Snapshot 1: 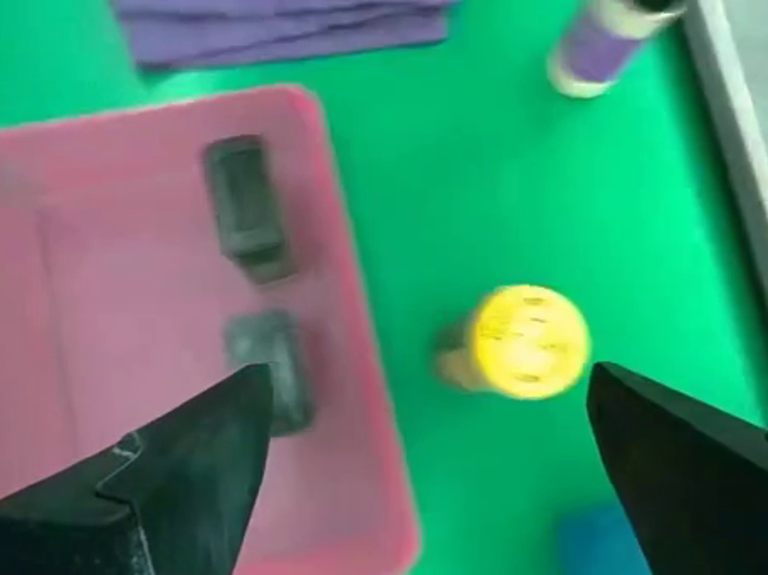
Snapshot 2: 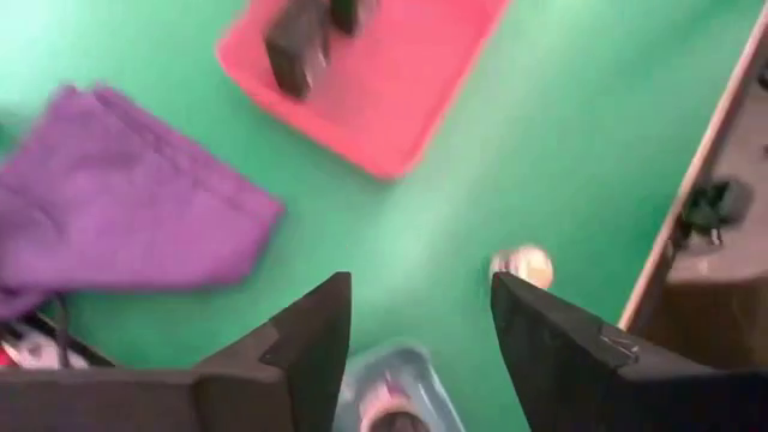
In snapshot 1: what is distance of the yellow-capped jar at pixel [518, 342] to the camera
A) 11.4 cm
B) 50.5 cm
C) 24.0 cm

C) 24.0 cm

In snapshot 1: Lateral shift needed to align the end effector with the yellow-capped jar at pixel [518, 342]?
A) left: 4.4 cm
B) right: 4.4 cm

B) right: 4.4 cm

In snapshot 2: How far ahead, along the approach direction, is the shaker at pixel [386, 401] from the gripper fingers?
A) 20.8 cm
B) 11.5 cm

B) 11.5 cm

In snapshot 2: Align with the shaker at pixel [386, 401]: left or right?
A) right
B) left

B) left

